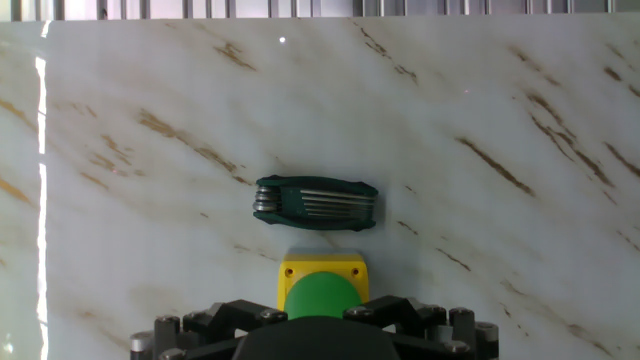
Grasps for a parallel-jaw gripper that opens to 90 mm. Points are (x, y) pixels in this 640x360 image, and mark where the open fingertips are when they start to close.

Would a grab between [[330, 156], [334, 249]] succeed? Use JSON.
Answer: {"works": true}

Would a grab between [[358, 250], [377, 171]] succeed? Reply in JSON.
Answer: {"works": false, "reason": "off_balance"}

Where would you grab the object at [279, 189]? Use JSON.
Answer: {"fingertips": [[312, 239], [319, 165]]}

